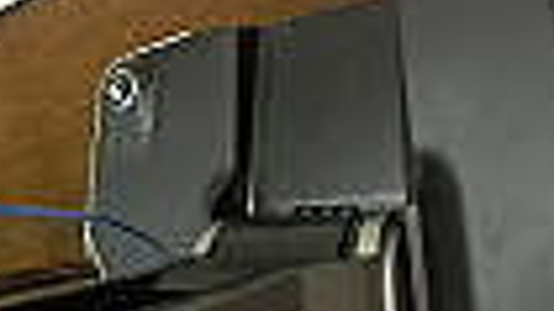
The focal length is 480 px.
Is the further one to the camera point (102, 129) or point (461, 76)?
point (102, 129)

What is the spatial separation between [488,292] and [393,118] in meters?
0.182

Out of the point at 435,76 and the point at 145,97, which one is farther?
the point at 145,97

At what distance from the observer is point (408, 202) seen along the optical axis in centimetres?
43.0

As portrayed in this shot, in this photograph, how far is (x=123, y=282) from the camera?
0.273m

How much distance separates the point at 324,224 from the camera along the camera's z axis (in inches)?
15.05

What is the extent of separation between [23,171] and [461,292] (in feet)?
3.226

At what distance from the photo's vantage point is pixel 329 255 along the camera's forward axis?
14.05 inches

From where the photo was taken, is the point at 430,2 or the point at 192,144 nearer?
the point at 430,2

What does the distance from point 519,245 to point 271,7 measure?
1.734 ft

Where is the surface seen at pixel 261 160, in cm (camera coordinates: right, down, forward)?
(-1.8, 0.6, 54.7)

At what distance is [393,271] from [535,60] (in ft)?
0.717

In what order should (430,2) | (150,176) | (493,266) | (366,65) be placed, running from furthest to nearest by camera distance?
1. (150,176)
2. (366,65)
3. (430,2)
4. (493,266)

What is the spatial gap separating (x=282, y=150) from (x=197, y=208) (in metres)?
0.115

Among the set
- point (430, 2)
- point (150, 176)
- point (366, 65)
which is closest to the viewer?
point (430, 2)

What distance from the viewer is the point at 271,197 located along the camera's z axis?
528mm

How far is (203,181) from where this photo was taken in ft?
1.777

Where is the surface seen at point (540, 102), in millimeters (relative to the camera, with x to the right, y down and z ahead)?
(218, -44, 394)

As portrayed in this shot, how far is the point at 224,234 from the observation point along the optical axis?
1.363 feet

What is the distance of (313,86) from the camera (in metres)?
0.540

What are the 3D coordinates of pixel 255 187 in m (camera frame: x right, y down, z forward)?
(-0.024, 0.035, 0.539)

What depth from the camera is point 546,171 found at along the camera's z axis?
0.385 meters

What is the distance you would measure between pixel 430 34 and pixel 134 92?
0.369 m
